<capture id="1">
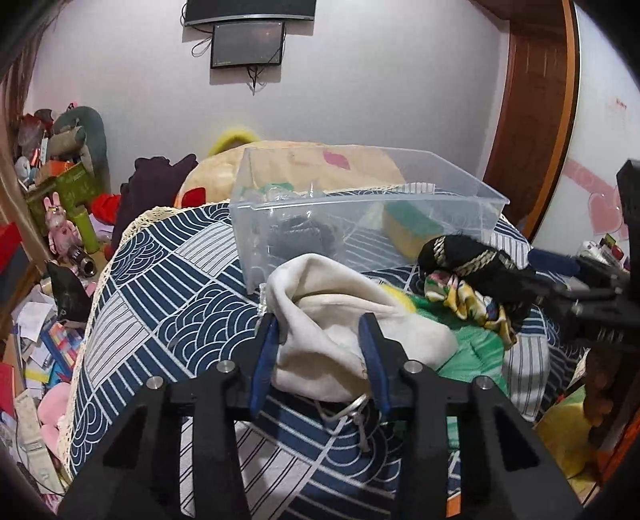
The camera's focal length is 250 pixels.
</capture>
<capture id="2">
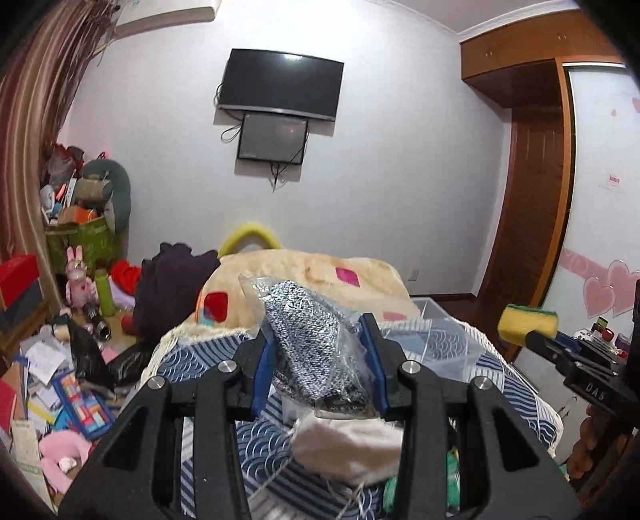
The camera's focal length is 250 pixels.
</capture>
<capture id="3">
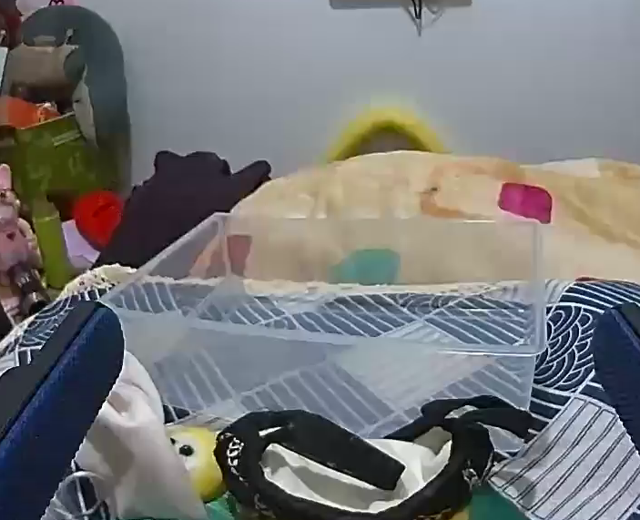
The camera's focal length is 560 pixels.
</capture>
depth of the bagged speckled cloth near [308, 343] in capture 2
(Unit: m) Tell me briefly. Approximately 0.095m.
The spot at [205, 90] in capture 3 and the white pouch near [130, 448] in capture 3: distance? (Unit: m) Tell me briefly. They're about 1.663m apart.
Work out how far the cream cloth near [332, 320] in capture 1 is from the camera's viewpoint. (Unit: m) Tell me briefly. I'd say 0.122m.
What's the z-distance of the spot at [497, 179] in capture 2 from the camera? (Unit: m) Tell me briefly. The depth is 1.810m.
